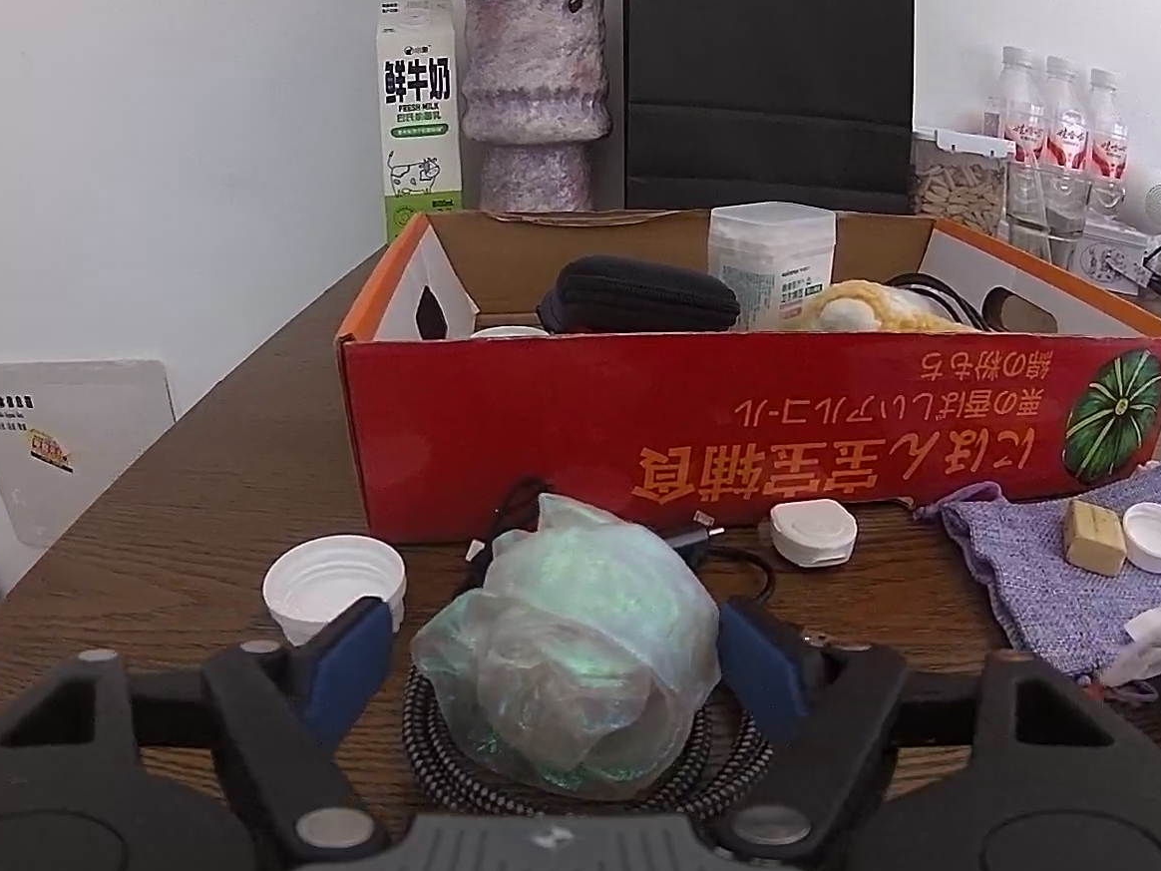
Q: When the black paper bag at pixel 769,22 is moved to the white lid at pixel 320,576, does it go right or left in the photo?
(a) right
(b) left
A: b
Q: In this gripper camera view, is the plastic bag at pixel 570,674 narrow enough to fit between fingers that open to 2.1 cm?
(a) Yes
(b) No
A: b
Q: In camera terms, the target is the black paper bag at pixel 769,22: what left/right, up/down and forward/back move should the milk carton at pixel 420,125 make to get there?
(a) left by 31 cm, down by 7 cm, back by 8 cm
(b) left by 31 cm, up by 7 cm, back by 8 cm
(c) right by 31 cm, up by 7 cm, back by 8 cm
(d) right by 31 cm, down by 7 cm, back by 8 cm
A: c
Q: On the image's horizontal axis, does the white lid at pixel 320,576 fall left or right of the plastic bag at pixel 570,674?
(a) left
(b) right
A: a
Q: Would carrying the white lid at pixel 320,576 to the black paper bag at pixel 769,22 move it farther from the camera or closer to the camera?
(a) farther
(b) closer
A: a
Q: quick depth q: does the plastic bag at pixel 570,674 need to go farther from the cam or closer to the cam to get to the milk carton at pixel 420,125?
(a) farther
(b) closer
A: a
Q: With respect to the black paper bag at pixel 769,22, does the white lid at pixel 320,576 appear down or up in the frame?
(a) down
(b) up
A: a
